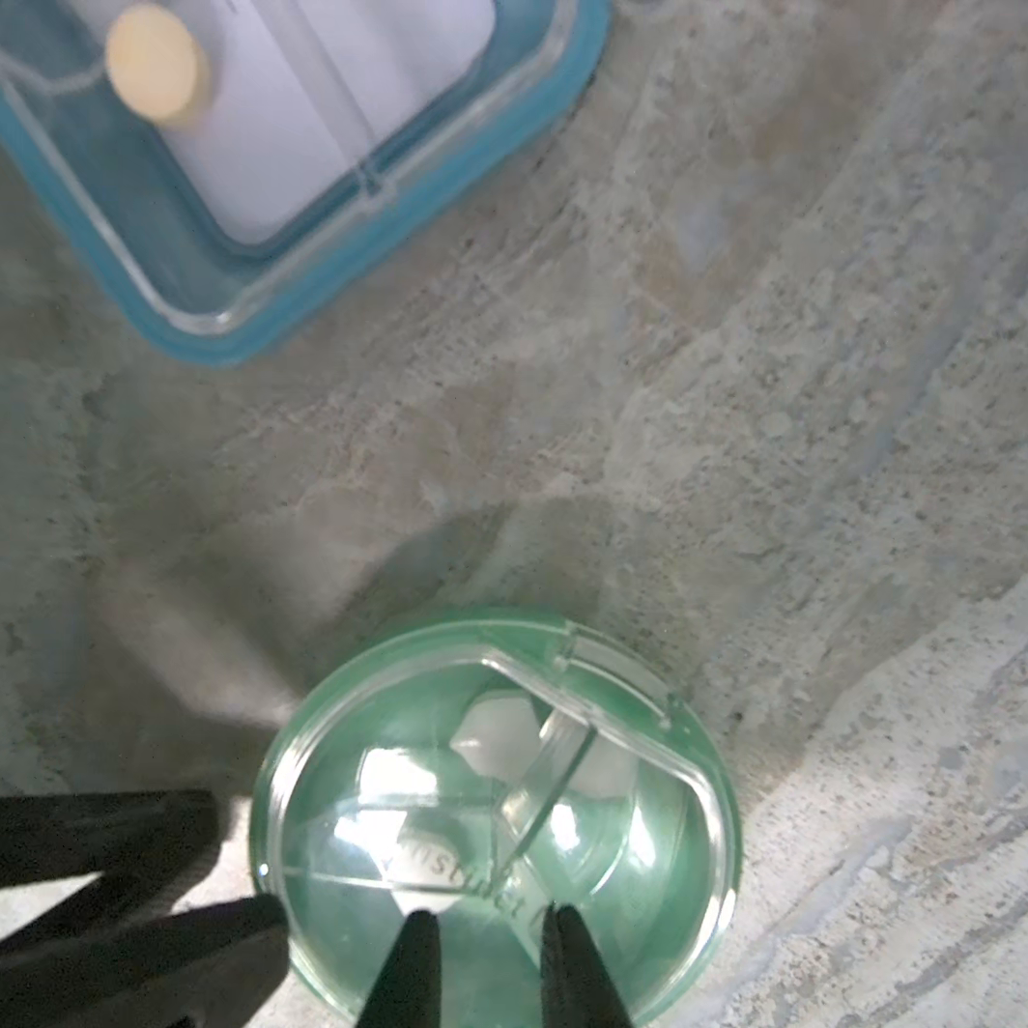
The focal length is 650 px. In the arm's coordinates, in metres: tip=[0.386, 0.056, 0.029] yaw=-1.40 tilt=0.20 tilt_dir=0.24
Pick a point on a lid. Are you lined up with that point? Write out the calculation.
Lid: at (493, 775)
Spot straight below the gripper: (478, 876)
Error right in the image ≈ 0.002 m
Error up in the image ≈ 0.017 m
Image right, in the arm's axes = (cos(yaw), sin(yaw)) = (cos(-1.40), sin(-1.40)) = (0.170, -0.985)
Image up, in the arm's axes = (-sin(yaw), cos(yaw)) = (0.985, 0.170)
Move = error right × image right + error up × image up = 0.002 × (0.170, -0.985) + 0.017 × (0.985, 0.170) = (0.017, 0.001) m
New position = tip + move = (0.386, 0.056) + (0.017, 0.001) = (0.403, 0.057) m
Length of the move = √(0.017² + 0.001²) = 0.017 m
Lined up (within 0.02 m)? 0.017 < 0.02, so yes
